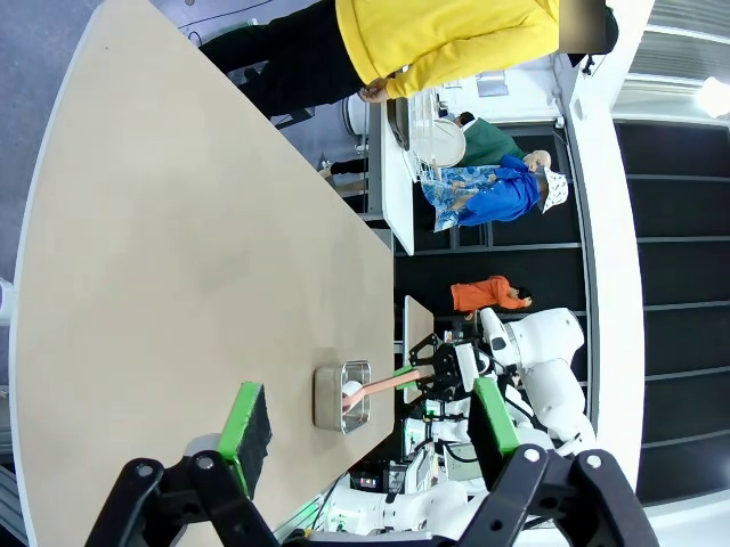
> What distance is the point at (546, 43) from the camera at? A rough figure will do. Reply in plain English.
Maybe 0.9 m.
> Tell me the distance from the viewpoint to the point at (659, 415). A rough figure will do. Reply in plain English.
Maybe 2.7 m.
> For my depth test, please say which of the point at (275, 359) and the point at (665, 396) is the farther object. Reply in plain English.
The more distant is the point at (665, 396).
> If I drew a straight line from the point at (284, 293) to the point at (546, 43), how long would it be? A rough figure will do. Reply in plain English.
Roughly 0.9 m.
> What is the distance between the point at (275, 359) and the point at (505, 242), measured point to point? A rough figure will do. Reply in plain English.
Somewhere around 3.3 m.
